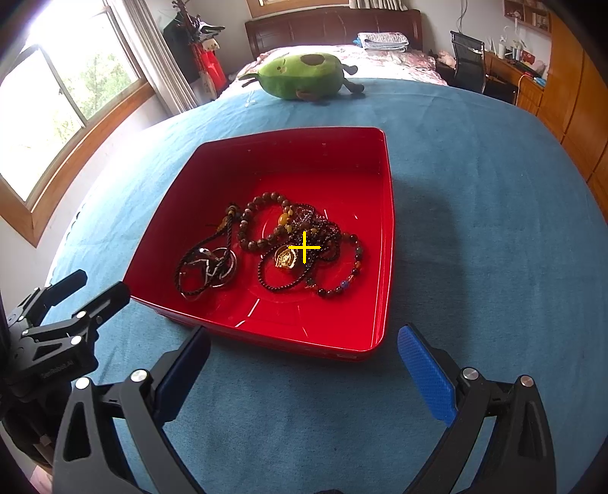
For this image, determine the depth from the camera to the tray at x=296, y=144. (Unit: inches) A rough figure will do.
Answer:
Roughly 10 inches
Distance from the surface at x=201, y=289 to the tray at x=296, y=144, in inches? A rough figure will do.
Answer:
Roughly 8 inches
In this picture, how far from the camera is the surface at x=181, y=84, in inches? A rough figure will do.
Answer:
Roughly 53 inches
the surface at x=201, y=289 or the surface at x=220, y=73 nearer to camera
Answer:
The surface at x=201, y=289
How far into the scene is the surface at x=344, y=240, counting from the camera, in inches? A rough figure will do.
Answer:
Roughly 9 inches
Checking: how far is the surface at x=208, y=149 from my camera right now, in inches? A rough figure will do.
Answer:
Roughly 11 inches
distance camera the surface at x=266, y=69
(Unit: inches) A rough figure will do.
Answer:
Roughly 14 inches
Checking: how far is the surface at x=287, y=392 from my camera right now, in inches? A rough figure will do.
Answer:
Roughly 7 inches
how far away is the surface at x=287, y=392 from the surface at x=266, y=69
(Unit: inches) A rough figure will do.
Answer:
Roughly 22 inches
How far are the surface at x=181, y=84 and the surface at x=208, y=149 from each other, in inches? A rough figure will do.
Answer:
Roughly 75 inches
